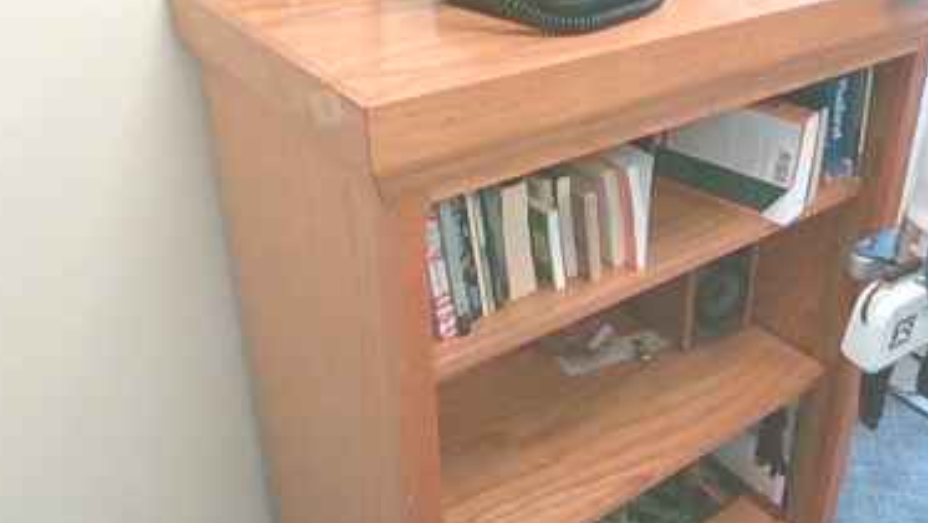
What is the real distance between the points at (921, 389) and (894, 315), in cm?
19.6
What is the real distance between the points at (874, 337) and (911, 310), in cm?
4.5
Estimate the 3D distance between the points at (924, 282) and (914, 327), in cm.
4.3
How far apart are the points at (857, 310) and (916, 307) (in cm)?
5.7
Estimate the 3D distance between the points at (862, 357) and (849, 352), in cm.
1.3
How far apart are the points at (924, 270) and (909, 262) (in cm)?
1.4
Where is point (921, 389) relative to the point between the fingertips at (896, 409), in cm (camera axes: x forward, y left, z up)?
2.0, -3.1, 1.6
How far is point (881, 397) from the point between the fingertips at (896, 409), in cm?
7.2
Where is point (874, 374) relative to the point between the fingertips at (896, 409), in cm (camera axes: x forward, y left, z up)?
-7.0, 4.1, 4.6
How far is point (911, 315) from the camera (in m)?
0.88
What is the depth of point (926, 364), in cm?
99.8
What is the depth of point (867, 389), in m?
0.94
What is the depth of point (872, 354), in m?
0.86
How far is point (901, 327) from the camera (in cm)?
87.5
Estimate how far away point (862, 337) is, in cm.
86.7
